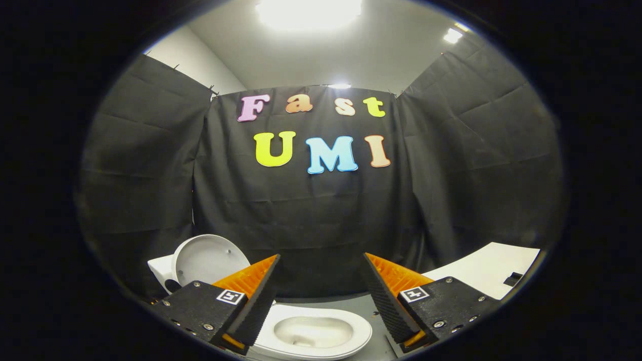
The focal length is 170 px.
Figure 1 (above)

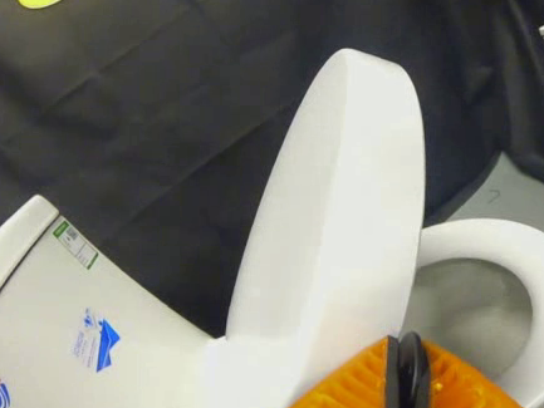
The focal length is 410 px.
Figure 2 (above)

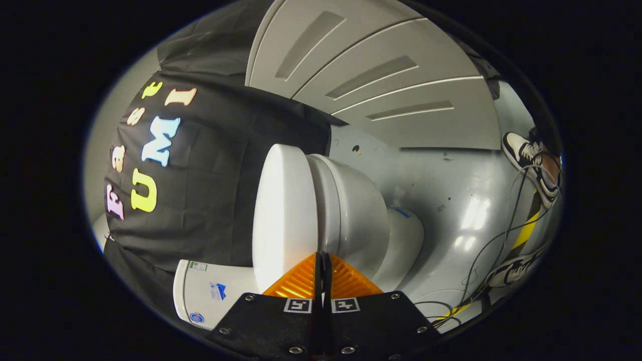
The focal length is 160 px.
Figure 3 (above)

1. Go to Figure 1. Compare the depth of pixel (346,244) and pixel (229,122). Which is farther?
pixel (229,122)
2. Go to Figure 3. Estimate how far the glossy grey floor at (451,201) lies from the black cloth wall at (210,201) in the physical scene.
1.19 meters
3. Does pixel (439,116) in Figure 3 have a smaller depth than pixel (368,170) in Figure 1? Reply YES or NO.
YES
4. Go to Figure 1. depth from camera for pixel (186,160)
0.97 meters
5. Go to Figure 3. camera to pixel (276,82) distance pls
0.28 meters
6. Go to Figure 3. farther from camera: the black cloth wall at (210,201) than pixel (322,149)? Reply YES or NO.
NO
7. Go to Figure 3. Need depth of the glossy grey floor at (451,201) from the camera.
0.37 meters
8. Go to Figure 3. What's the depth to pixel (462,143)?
0.31 meters
